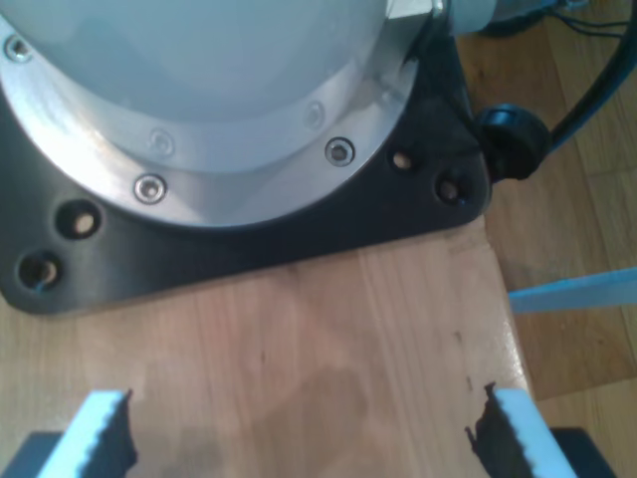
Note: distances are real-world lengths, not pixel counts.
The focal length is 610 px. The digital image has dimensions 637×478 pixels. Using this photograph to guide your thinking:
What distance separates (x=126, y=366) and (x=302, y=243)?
6.2cm

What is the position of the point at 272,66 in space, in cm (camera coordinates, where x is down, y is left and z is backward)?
(-2.5, 0.7, -8.6)

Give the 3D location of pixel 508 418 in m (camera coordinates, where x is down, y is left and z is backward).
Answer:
(0.033, -0.035, -0.115)

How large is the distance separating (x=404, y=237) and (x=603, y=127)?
98.0cm

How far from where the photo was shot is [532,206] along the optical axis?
1.003m

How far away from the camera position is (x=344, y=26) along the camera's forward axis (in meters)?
0.083

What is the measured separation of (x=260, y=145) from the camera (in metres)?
0.119

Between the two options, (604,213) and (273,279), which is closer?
(273,279)

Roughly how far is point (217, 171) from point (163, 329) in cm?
6.5

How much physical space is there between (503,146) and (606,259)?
915 millimetres

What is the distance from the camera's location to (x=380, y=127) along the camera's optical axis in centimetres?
16.9

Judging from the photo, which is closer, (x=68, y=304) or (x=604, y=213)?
(x=68, y=304)

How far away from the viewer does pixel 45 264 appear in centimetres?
17.5

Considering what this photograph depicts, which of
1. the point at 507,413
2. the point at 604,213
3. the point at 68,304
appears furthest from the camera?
the point at 604,213

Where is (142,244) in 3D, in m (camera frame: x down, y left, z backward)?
(0.000, 0.051, -0.176)

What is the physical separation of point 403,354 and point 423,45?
0.297 ft

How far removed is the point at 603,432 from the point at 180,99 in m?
1.039

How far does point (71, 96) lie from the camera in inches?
4.39

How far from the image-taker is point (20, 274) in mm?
172

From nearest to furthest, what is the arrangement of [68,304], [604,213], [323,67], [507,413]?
[323,67] < [507,413] < [68,304] < [604,213]

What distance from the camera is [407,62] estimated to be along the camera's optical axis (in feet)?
0.481

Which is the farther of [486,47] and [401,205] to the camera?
[486,47]

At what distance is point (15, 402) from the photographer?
0.172 metres
